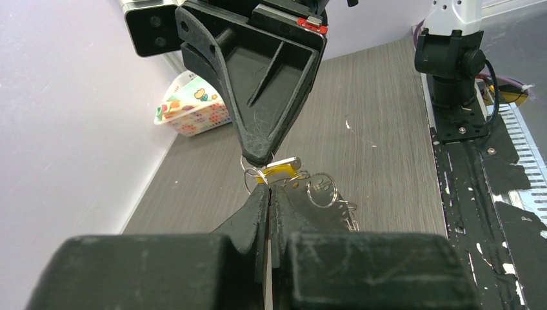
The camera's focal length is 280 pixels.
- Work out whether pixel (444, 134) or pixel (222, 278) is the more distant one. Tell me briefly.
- Of pixel (444, 134) and pixel (222, 278), the one with the larger depth is pixel (444, 134).
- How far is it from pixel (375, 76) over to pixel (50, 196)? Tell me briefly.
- The direct distance between pixel (375, 76) and pixel (50, 196) works out to 79 cm.
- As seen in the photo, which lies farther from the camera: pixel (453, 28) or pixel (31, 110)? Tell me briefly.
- Of pixel (453, 28) and pixel (31, 110), the one sitting further away is pixel (31, 110).
